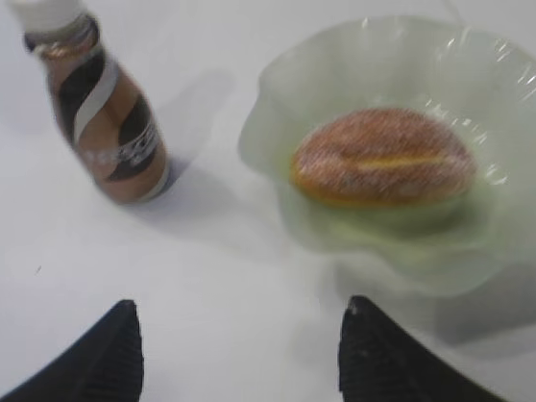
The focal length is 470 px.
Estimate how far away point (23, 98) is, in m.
0.402
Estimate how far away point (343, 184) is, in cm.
28.8
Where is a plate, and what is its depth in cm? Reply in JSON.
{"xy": [468, 77], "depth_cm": 34.3}
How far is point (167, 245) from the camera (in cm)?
32.4
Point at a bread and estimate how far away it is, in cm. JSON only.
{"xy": [374, 158], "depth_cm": 28.0}
